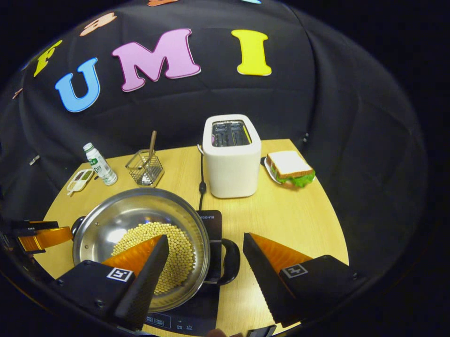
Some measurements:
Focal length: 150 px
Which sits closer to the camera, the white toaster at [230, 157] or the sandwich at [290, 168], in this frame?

the white toaster

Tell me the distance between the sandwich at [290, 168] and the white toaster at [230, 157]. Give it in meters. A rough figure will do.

0.19 m

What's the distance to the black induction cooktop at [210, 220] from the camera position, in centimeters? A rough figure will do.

29 cm

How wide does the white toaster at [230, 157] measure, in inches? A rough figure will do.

4 in

